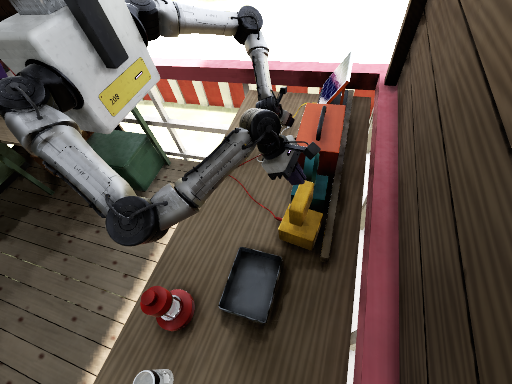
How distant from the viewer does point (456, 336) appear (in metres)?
0.353

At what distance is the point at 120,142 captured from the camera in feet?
6.787

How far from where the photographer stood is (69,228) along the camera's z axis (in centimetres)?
206.8

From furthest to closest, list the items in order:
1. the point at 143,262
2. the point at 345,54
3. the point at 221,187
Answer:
the point at 345,54, the point at 143,262, the point at 221,187

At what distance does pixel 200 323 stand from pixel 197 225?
34.1 centimetres

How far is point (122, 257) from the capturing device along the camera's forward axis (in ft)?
6.048

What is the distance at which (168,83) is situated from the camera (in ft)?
12.267

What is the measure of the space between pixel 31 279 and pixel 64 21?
209.1cm

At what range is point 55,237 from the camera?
6.671 feet

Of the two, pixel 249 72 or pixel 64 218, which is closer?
pixel 249 72

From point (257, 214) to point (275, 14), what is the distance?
155.85 inches

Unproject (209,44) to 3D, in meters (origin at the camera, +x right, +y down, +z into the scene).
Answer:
(-0.655, -2.078, 3.422)

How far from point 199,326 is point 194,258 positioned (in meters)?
0.218

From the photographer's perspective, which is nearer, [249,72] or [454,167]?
[454,167]

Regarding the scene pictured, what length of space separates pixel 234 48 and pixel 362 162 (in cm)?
296.8

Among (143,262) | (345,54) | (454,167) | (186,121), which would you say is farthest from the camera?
(345,54)

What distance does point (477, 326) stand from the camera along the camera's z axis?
31.4cm

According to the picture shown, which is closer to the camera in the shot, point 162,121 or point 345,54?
point 162,121

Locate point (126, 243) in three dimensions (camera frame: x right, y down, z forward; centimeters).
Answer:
(-25.0, 9.9, 46.9)

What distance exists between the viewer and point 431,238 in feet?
1.595

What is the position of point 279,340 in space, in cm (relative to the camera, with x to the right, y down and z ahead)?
(6.6, 42.0, 68.7)

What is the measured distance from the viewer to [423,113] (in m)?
0.668

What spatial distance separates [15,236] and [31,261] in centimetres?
37.5
